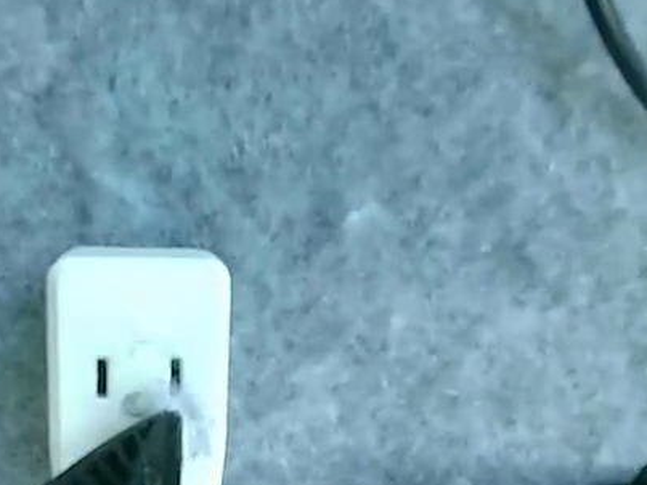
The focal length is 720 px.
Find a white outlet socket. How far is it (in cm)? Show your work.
Pixel: (137, 379)
Edges: (47, 402), (227, 402)
Size in pixels = 227 - 47 = 180 px
Real size: about 3.1 cm
Depth = focal length * real size / size in pixels = 720 * 3.1 / 180 = 12.4 cm
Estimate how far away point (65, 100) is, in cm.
12.8
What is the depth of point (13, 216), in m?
0.130
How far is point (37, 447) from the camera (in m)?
0.136
